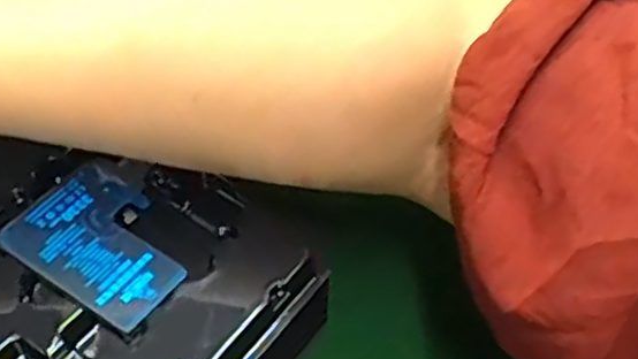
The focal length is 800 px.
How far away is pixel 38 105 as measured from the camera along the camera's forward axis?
0.280m

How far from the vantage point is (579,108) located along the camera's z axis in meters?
0.240

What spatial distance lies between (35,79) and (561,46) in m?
0.173

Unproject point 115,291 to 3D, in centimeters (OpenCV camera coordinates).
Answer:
(-7.9, 4.4, 30.9)

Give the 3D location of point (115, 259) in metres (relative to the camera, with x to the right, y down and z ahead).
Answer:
(-0.081, 0.032, 0.318)

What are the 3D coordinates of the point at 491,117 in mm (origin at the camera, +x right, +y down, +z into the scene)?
(53, -19, 246)

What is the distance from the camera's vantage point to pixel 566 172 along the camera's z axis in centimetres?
24.3

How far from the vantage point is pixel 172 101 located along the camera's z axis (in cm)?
27.8

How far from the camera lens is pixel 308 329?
340mm

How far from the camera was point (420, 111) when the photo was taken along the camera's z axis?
0.915 feet

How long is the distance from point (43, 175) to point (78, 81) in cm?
8.3

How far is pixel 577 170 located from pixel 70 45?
0.553ft

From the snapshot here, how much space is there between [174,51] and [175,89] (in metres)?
0.013

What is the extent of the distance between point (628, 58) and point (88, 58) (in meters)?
0.172

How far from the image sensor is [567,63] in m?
0.247

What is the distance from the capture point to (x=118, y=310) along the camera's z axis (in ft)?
0.996

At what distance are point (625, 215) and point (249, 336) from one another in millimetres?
141

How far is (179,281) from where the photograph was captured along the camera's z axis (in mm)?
312
